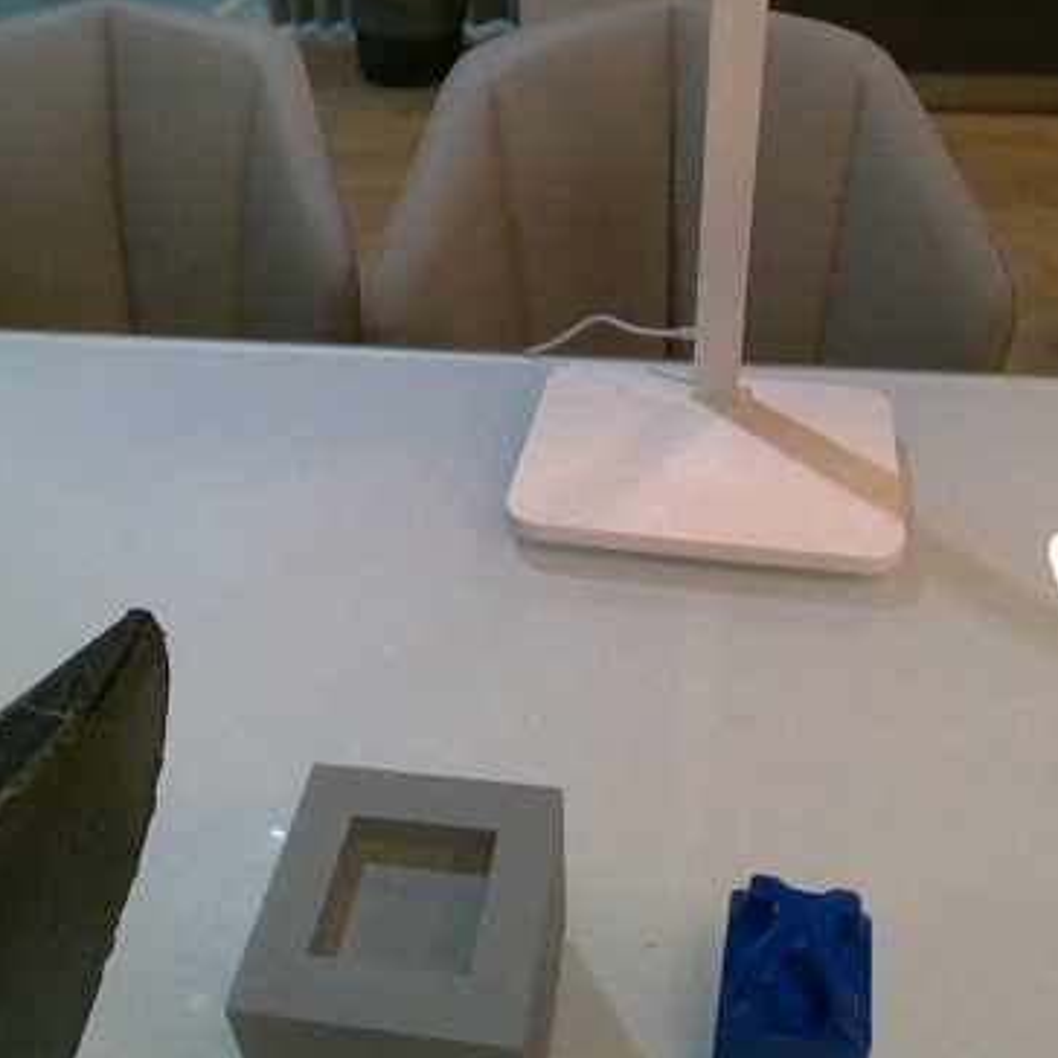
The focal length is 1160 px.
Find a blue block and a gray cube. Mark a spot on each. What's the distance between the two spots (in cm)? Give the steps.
Blue block: at (794, 963), depth: about 34.8 cm
Gray cube: at (402, 957), depth: about 35.9 cm
Gap in the image plane: about 12.0 cm
Depth gap = 35.9 - 34.8 = 1.1 cm
Total distance = sqrt(gap in the image plane^2 + depth gap^2) = sqrt(12.0^2 + 1.1^2) = 12.1 cm
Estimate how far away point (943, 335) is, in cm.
85.3
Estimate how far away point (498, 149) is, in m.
0.907
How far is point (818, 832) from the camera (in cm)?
47.0
